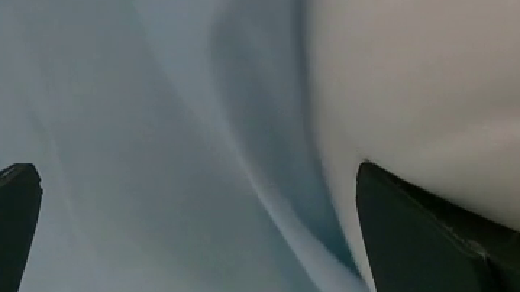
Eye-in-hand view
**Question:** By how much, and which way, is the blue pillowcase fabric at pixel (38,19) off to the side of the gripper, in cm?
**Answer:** 4.8cm to the left or so.

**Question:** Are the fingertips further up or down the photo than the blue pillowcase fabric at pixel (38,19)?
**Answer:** In the photo, the fingertips appear further down.

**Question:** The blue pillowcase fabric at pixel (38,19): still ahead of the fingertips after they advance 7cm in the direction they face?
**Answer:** no

